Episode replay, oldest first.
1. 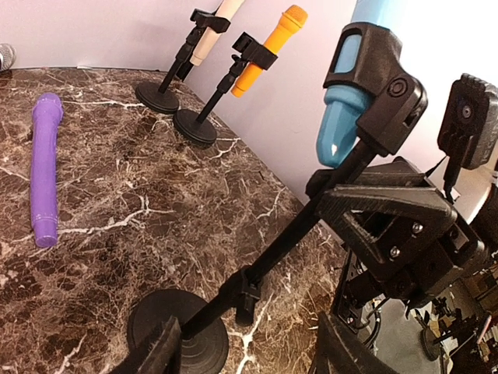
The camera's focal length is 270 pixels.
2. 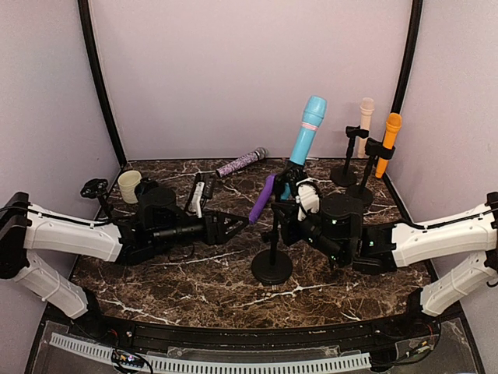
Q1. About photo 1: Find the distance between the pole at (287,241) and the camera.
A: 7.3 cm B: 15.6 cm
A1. B: 15.6 cm

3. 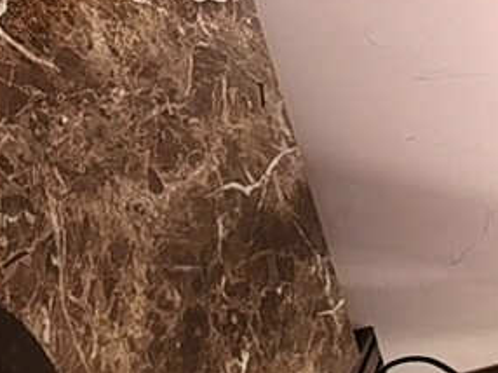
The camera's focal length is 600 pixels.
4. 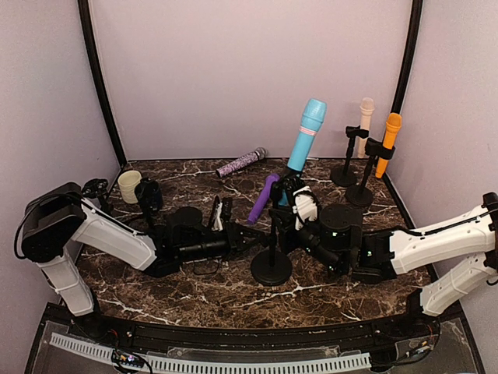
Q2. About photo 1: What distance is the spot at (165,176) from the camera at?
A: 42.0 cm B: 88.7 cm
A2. A: 42.0 cm

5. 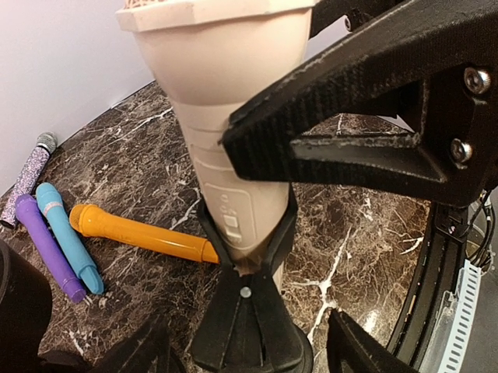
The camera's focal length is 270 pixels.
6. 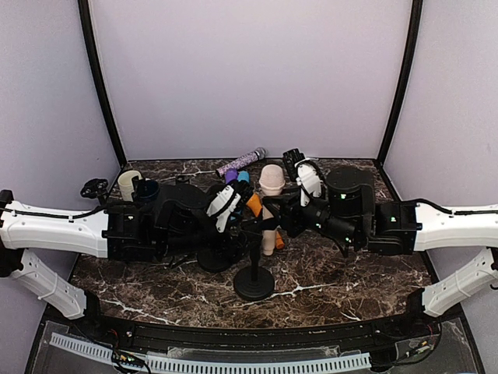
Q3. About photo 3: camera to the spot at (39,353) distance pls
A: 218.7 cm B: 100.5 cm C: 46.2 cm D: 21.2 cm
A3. D: 21.2 cm

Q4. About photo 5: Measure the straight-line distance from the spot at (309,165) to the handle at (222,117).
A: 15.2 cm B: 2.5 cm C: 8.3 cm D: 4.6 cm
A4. B: 2.5 cm

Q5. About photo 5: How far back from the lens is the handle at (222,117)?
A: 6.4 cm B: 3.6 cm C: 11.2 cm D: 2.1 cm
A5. A: 6.4 cm

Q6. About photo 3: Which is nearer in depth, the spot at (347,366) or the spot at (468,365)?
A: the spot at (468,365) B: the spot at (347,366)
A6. B: the spot at (347,366)

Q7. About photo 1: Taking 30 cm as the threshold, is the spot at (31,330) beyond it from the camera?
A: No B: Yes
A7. A: No

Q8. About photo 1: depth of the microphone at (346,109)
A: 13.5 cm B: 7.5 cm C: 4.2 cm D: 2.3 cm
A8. A: 13.5 cm

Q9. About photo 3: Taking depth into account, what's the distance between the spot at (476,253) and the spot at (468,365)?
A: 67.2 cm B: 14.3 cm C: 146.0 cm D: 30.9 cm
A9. B: 14.3 cm

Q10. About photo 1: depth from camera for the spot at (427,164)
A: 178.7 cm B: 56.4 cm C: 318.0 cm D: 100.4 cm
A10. B: 56.4 cm

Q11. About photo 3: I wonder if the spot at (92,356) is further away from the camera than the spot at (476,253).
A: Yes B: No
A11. B: No

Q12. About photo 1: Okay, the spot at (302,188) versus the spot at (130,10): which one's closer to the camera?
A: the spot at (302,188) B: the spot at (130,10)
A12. B: the spot at (130,10)

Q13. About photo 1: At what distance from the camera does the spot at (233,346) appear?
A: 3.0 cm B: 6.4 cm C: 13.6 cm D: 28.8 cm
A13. D: 28.8 cm

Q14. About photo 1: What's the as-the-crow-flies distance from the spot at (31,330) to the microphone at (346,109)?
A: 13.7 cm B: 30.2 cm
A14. B: 30.2 cm

